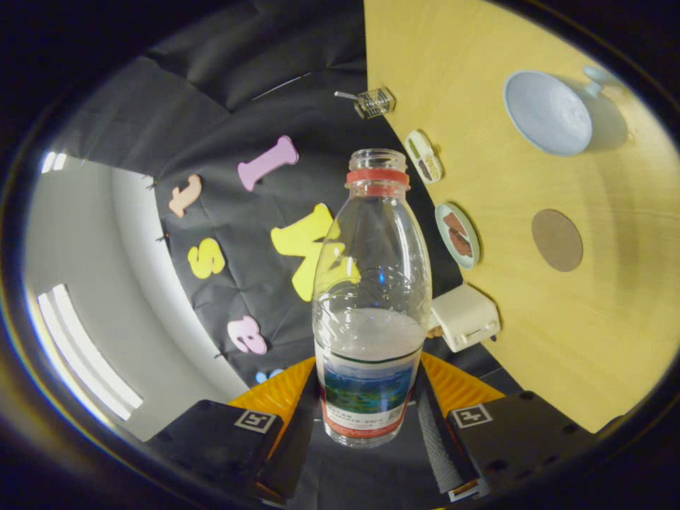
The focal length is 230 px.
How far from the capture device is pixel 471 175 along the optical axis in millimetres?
334

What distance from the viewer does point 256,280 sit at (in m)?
0.965

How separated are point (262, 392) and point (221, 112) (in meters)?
1.264

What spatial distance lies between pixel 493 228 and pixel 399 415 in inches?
14.75

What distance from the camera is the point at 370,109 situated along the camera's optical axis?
1.670 feet

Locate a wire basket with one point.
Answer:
(373,103)

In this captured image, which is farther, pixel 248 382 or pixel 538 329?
pixel 248 382

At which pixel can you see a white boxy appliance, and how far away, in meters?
(466,316), 0.454 meters

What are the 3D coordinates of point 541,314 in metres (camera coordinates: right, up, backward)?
(0.325, -0.110, -0.258)

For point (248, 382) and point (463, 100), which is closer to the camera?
point (463, 100)

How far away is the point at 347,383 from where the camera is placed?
9.2 centimetres

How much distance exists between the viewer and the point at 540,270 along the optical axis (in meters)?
0.239

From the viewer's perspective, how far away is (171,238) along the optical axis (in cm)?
102.3

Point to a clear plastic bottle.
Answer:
(370, 283)

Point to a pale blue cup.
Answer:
[549, 112]

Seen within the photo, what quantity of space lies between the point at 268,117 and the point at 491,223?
952mm

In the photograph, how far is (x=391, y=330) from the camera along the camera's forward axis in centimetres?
8.9

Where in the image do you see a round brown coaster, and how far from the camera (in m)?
(557, 239), 0.186 m

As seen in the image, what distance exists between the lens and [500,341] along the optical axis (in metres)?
0.465

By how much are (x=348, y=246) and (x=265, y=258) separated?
898 millimetres

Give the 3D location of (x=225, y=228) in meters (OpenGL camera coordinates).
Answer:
(-0.515, 0.139, -0.948)

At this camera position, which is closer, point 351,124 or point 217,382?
point 351,124

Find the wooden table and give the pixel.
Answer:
(611, 340)
